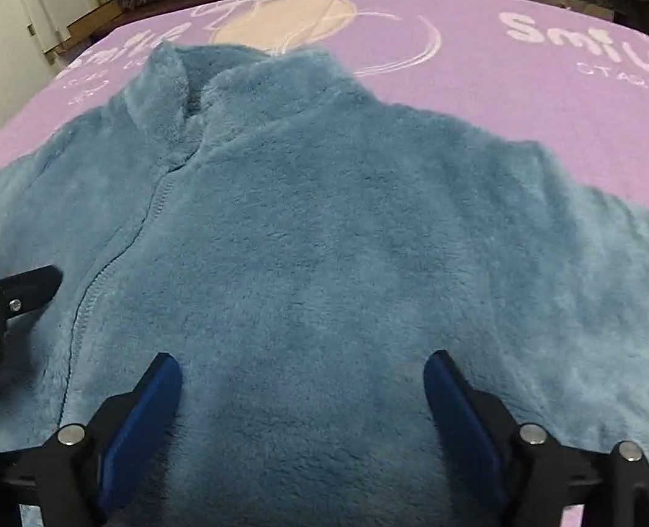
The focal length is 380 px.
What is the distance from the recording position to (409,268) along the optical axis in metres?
0.12

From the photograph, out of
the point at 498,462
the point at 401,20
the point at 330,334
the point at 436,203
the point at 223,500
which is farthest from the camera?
the point at 401,20

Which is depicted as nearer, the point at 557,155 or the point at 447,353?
the point at 447,353

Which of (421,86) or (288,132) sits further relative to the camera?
(421,86)

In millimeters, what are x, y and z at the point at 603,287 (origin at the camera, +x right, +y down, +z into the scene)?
(93, 8, 101)

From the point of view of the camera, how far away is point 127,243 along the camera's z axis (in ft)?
0.48

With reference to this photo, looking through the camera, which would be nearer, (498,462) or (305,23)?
(498,462)

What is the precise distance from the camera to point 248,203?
5.86 inches

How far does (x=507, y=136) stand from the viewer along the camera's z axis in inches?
7.25

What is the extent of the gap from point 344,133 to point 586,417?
149 millimetres

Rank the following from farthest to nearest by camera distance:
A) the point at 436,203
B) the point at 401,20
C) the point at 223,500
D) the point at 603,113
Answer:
the point at 401,20, the point at 603,113, the point at 436,203, the point at 223,500

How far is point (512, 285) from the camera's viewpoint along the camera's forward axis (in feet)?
0.36

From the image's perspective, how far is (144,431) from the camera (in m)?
0.08

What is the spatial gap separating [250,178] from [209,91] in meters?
0.08

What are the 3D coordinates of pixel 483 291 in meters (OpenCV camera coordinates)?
(0.050, 0.009, 0.111)

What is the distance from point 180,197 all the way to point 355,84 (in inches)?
4.46

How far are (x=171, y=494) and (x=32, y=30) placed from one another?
1.48 m

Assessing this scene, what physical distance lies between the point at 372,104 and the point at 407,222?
3.33 inches

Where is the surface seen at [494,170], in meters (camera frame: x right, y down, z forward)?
(0.070, -0.038, 0.142)

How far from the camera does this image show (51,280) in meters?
0.14

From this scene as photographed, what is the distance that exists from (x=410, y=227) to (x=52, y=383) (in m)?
0.14

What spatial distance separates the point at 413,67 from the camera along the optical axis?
24.2cm

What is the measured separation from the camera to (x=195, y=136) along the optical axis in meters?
0.18
